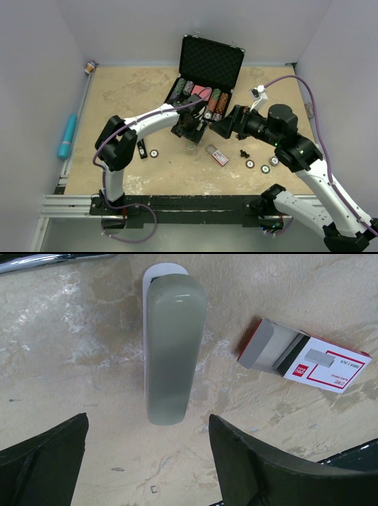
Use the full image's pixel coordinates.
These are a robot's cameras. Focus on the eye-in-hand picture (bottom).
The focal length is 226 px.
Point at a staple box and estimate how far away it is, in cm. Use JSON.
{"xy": [312, 359], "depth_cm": 17.5}
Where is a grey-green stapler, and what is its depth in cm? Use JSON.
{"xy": [173, 348], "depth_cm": 11.7}
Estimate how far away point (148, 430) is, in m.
0.217
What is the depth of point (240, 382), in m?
0.199
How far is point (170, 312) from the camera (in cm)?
10.3
